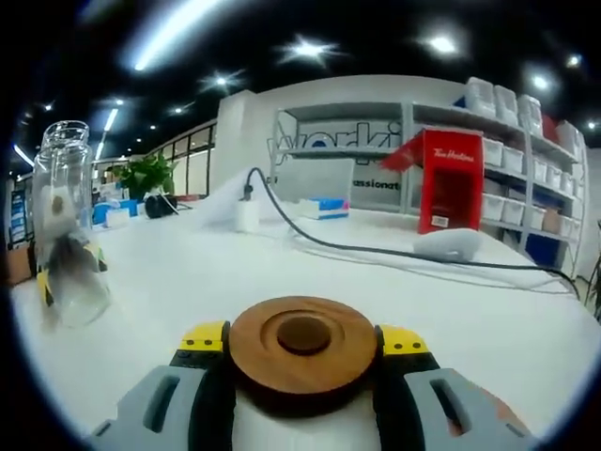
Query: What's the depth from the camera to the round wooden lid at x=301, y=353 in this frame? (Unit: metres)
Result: Depth: 0.08 m.
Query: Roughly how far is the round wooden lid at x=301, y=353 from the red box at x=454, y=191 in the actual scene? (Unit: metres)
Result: Around 0.48 m.
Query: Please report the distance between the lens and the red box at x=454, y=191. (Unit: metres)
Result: Estimated at 0.37 m.
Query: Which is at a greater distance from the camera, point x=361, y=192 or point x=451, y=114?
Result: It would be point x=361, y=192.
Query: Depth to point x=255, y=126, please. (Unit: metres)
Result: Point x=255, y=126 sits about 2.91 m away.
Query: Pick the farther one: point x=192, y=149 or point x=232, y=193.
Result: Looks like point x=192, y=149.
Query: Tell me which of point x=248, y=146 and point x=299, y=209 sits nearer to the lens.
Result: The nearer one is point x=299, y=209.
